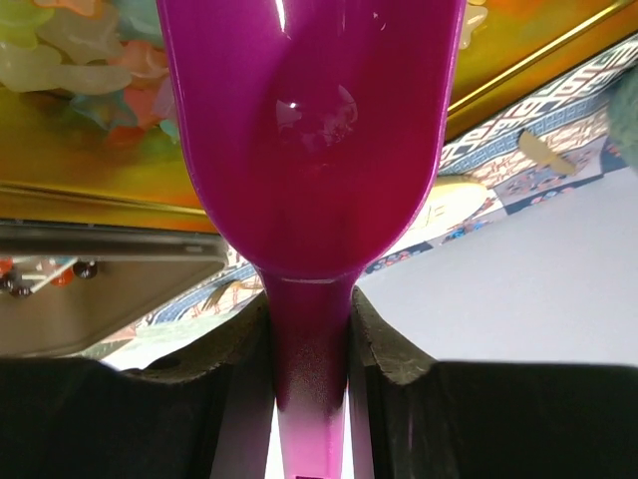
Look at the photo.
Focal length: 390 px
The z-distance from the camera to the purple scoop at (309,131) is 93 mm.
Subtracting the depth of point (435,137) from that of point (100,311) gives 165 mm.
The depth at point (127,125) is 147 mm.
For point (295,136) versus point (460,194), closer to the camera is point (295,136).
Along the camera's viewing axis, point (222,164) is 96 mm out.
Point (224,210) sits 100 mm from the camera.
Between the purple scoop at (309,131) and point (127,125), the distance is 91 mm.
